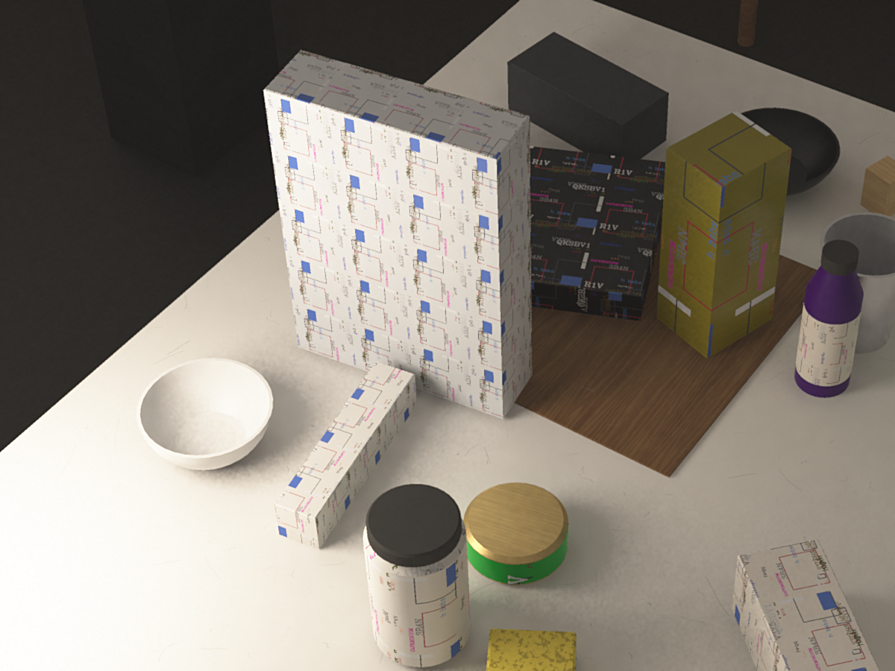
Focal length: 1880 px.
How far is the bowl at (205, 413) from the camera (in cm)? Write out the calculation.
True size ≈ 11.4 cm
Edge pixels: (136, 413), (271, 413)
Size in pixels = 271 - 136 = 135 px
Depth = focal length * true size / size in pixels = 1880 * 11.4 / 135 = 158.8 cm
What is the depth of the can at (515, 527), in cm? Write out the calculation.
True size ≈ 8.7 cm
Edge pixels: (515, 482), (515, 584)
Size in pixels = 584 - 482 = 102 px
Depth = focal length * true size / size in pixels = 1880 * 8.7 / 102 = 160.4 cm
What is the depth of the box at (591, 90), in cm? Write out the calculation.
True size ≈ 9.2 cm
Edge pixels: (565, 141), (608, 60)
Size in pixels = sqrt((608 - 565)^2 + (141 - 60)^2) = 92 px
Depth = focal length * true size / size in pixels = 1880 * 9.2 / 92 = 188.0 cm
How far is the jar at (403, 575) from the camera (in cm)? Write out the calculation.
True size ≈ 7.5 cm
Edge pixels: (368, 577), (468, 573)
Size in pixels = sqrt((468 - 368)^2 + (577 - 573)^2) = 100 px
Depth = focal length * true size / size in pixels = 1880 * 7.5 / 100 = 141.0 cm
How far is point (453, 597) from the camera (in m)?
1.406
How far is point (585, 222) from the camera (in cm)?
176.4
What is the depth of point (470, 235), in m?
1.498
